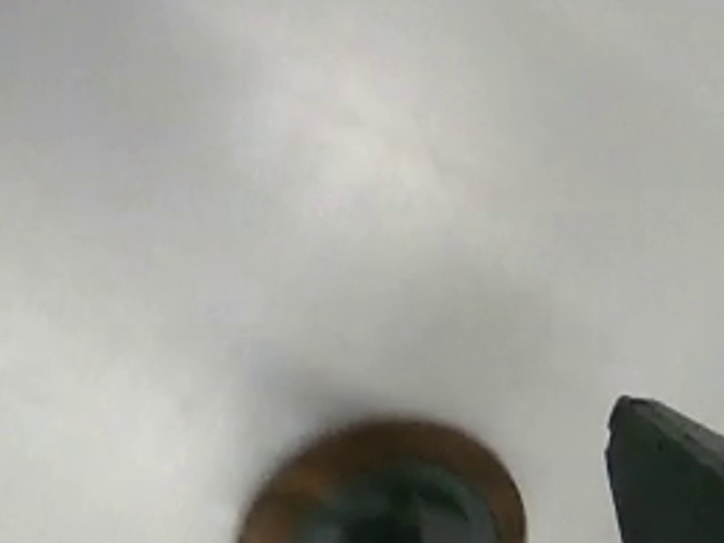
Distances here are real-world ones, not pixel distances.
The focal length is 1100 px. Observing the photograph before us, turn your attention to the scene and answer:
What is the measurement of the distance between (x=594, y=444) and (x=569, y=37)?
0.127 meters

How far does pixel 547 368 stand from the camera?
336mm

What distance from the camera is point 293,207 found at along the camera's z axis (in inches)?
11.83

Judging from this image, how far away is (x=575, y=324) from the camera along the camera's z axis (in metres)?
0.334

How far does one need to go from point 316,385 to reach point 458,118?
0.086m

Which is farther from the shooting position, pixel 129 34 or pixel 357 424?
pixel 357 424

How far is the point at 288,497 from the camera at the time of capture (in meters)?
0.319

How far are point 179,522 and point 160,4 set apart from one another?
150mm

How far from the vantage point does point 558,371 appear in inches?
13.29

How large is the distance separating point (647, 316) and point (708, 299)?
0.020 meters

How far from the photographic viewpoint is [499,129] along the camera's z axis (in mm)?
308

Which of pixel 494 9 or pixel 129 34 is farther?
pixel 494 9

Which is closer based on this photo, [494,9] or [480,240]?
[494,9]

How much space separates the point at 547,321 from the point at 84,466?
142mm

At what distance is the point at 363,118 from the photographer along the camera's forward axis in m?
0.298

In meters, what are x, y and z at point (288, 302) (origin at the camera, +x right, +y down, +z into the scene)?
(-0.021, 0.009, 0.309)

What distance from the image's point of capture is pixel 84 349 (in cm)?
29.8

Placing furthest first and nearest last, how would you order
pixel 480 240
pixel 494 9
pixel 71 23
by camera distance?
1. pixel 480 240
2. pixel 494 9
3. pixel 71 23

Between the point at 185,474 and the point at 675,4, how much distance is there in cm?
19.2

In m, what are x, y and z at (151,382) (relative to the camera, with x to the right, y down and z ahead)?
(-0.060, 0.032, 0.306)

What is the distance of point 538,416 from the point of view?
0.341m

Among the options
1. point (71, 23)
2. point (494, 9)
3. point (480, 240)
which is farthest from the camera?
point (480, 240)

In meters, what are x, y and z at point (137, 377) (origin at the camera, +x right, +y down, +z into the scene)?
(-0.063, 0.030, 0.304)
